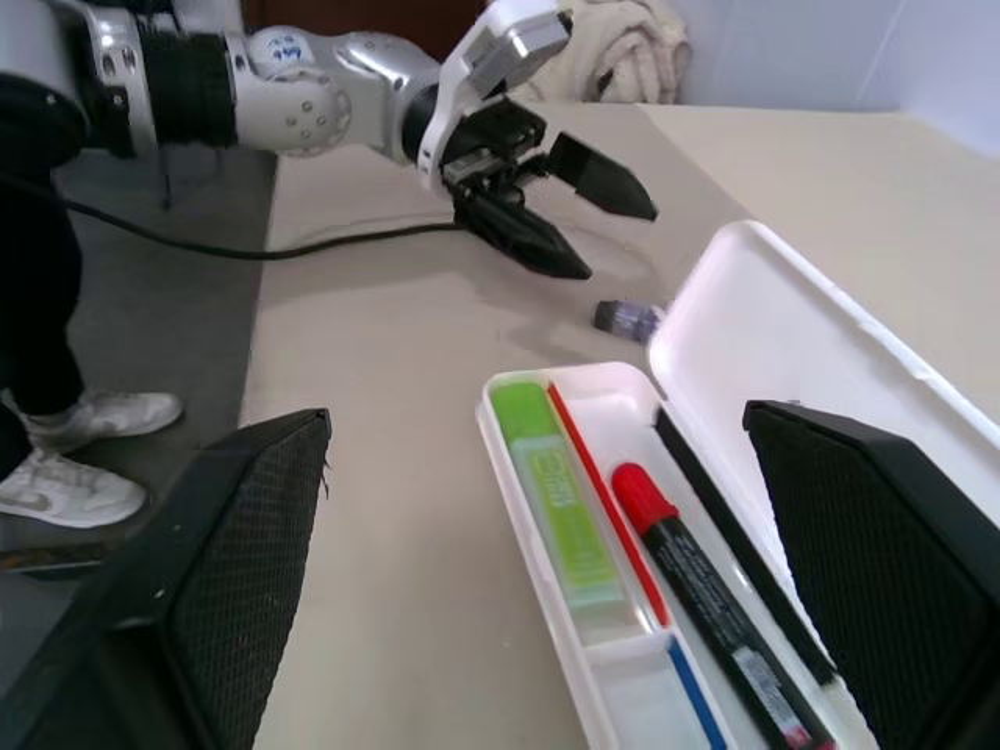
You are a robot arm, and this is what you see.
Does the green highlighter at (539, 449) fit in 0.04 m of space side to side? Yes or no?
Yes.
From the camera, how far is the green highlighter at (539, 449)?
Maybe 27.6 cm.
